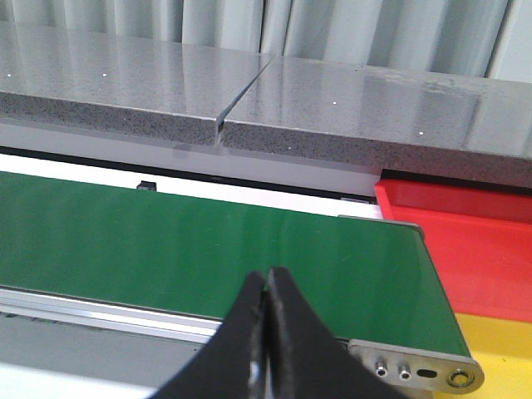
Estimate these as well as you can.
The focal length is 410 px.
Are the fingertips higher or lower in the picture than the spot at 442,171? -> Lower.
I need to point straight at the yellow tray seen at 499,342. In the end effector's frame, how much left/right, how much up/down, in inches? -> Right 7.4 inches, down 6.4 inches.
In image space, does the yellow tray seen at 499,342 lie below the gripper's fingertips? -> Yes.
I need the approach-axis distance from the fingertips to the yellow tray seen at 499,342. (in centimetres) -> 17.4 centimetres.
